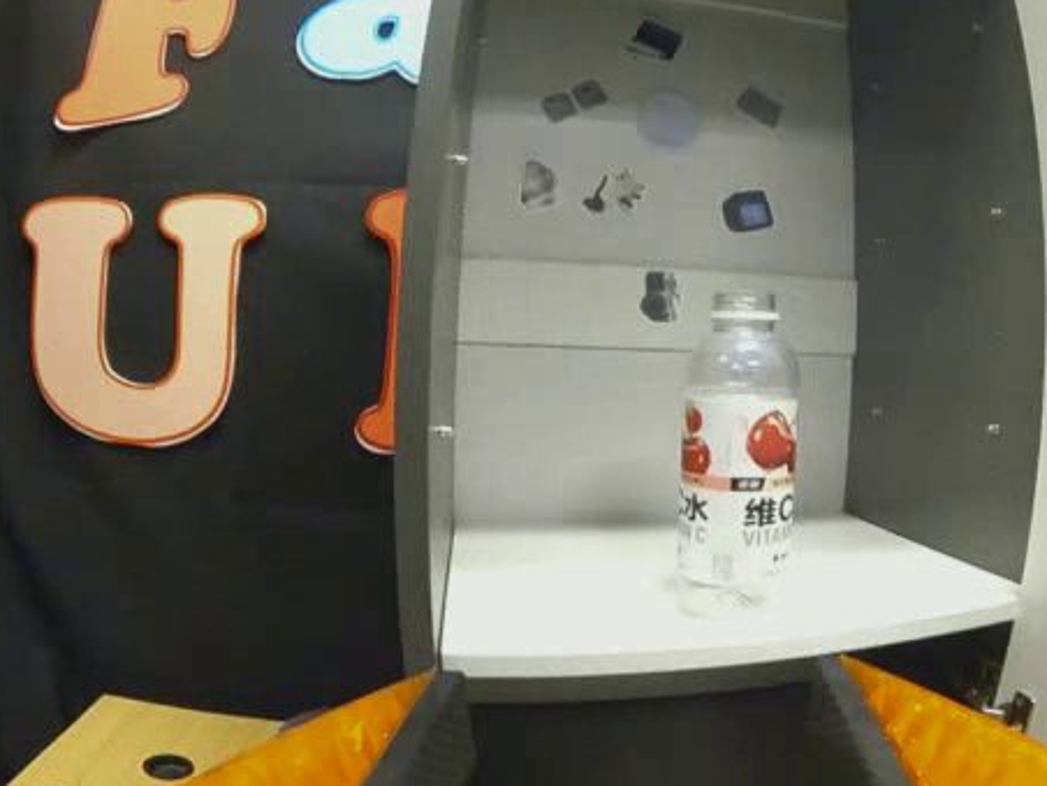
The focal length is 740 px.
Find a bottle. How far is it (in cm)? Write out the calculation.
Location: (744, 374)
Endpoints: (679, 453), (795, 455)
Size in pixels = sqrt((795 - 679)^2 + (455 - 453)^2) = 116 px
Physical size ≈ 6.2 cm
Depth = focal length * physical size / size in pixels = 740 * 6.2 / 116 = 39.6 cm
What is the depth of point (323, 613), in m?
0.715
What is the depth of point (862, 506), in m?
0.627
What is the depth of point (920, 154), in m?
0.559
